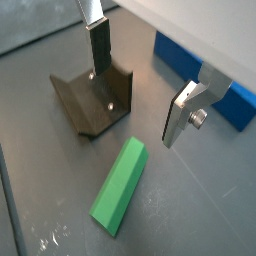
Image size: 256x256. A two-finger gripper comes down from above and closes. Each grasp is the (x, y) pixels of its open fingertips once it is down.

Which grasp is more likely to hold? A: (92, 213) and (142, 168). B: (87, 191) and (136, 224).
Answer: B

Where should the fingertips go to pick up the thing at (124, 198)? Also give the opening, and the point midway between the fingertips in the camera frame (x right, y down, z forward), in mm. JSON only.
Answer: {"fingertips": [[104, 172], [139, 200]], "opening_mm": 62, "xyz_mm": [-6, 65, 233]}

